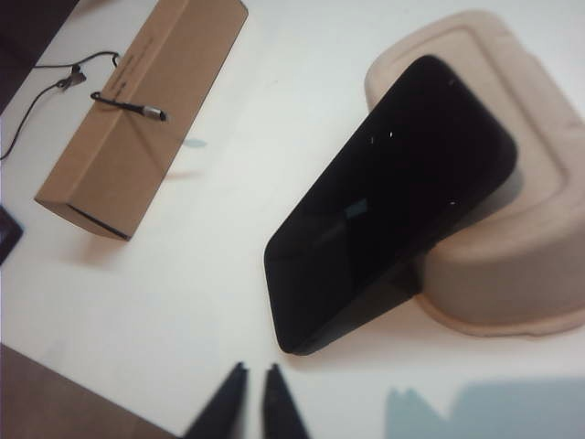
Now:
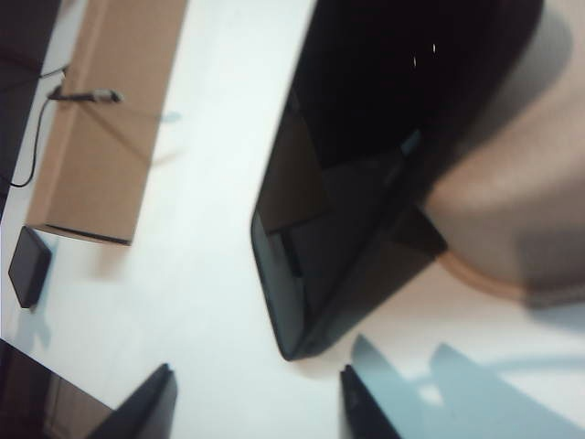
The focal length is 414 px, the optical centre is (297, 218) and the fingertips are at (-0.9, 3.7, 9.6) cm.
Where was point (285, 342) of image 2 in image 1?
[286, 338]
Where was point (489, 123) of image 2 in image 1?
[474, 216]
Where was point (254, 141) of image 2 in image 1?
[275, 182]
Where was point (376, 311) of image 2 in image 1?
[359, 327]
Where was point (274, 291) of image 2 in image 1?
[279, 299]
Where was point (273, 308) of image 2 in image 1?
[276, 312]
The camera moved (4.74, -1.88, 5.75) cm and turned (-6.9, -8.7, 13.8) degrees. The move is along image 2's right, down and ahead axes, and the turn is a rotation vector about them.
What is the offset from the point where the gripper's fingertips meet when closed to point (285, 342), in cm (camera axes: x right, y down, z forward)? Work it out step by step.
Same point in image 1: (286, 338)
Lens distortion: small
Corrected for the turn = (286, 338) rotated by (6.9, 8.7, -13.8) degrees = (371, 279)
Disparity in x = 371 - 285 = 86 px
Pixels from centre = 371 - 297 = 74 px
Depth = (focal length * move right - pixels from centre * move ahead) / disparity = (414 * 4.74 - 74 * 5.75) / 86 = (1962.36 - 425.5) / 86 = 1536.86 / 86 = 17.9 cm
Right of the camera = (x - centre x) * depth / focal length = (285 - 297) * 17.9 / 414 = -0.5 cm
Down from the camera = (y - centre y) * depth / focal length = (342 - 218) * 17.9 / 414 = 5.4 cm
From the fingertips = (right, down, depth) - fingertips = (-0.5, 5.4, 17.9) - (-0.9, 3.7, 9.6) = (0.4, 1.7, 8.3) cm
Would closing now pinch that exact spot? no
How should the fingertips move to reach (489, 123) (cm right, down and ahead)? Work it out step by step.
Same point in image 1: (474, 216)
Lens distortion: small
Corrected for the turn = (474, 216) rotated by (6.9, 8.7, -13.8) degrees = (544, 109)
Disparity in x = 544 - 489 = 55 px
Pixels from centre = 544 - 297 = 247 px
Depth = (focal length * move right - pixels from centre * move ahead) / disparity = (414 * 4.74 - 247 * 5.75) / 55 = (1962.36 - 1420.25) / 55 = 542.11 / 55 = 9.9 cm
Right of the camera = (x - centre x) * depth / focal length = (489 - 297) * 9.9 / 414 = 4.6 cm
Down from the camera = (y - centre y) * depth / focal length = (123 - 218) * 9.9 / 414 = -2.3 cm
From the fingertips = (right, down, depth) - fingertips = (4.6, -2.3, 9.9) - (-0.9, 3.7, 9.6) = (5.5, -6.0, 0.3) cm
Would closing now pinch that exact spot? no
